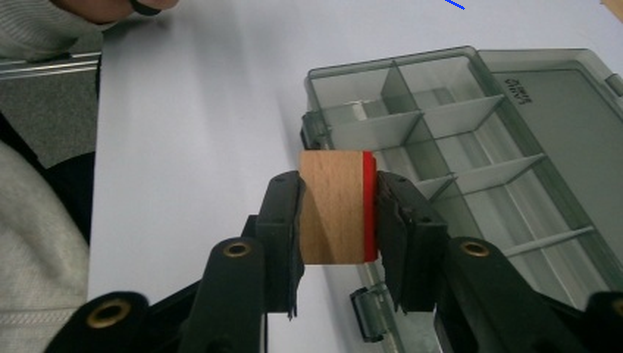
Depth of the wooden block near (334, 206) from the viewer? Roughly 3.4 inches from the viewpoint.
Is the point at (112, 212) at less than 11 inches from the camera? yes
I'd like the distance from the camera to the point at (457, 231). I'd say 7.5 inches.
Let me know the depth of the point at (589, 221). 7.0 inches from the camera.
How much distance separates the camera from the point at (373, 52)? 11.3 inches from the camera.
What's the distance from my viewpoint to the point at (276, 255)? 2.7 inches, roughly.
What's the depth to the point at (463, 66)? Looks like 9.8 inches.
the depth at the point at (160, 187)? About 8.6 inches.
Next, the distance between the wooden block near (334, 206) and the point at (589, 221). ~6.9 inches
